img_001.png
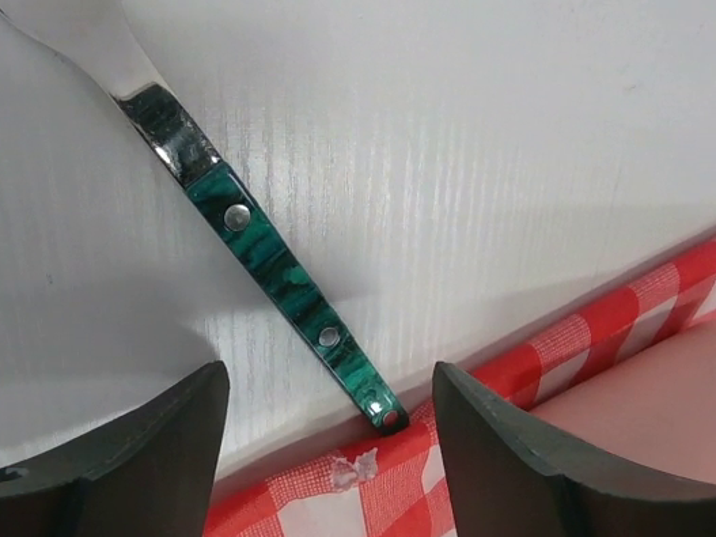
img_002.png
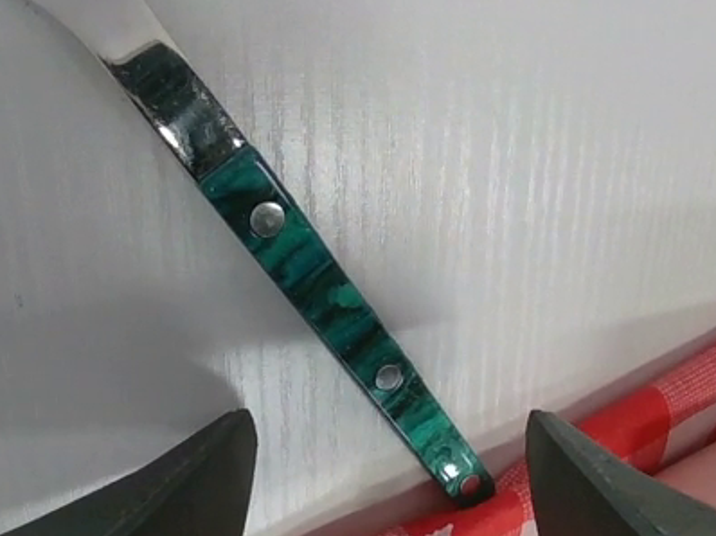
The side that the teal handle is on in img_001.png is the left.
